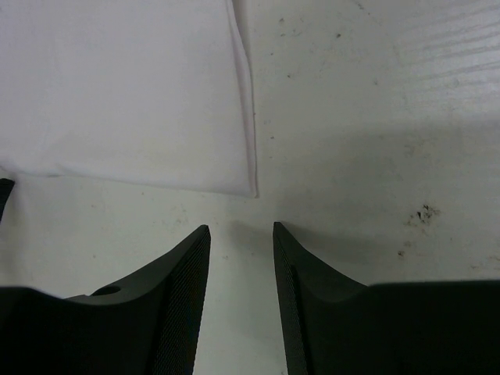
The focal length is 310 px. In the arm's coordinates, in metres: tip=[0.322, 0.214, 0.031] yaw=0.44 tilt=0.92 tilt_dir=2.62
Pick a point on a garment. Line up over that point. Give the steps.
Garment: pixel (125, 86)
Spot straight below the gripper: (256, 224)
Error right in the image ≈ -0.100 m
Error up in the image ≈ 0.079 m
Image right, in the arm's axes = (cos(yaw), sin(yaw)) = (cos(0.44), sin(0.44)) = (0.905, 0.426)
Image up, in the arm's axes = (-sin(yaw), cos(yaw)) = (-0.426, 0.905)
Move = error right × image right + error up × image up = -0.100 × (0.905, 0.426) + 0.079 × (-0.426, 0.905) = (-0.124, 0.029) m
Target = tip + move = (0.322, 0.214) + (-0.124, 0.029) = (0.198, 0.243) m
Distance to move = √((-0.124)² + 0.029²) = 0.127 m
Lined up to begin with (within 0.02 m)? 0.127 ≥ 0.02, so no
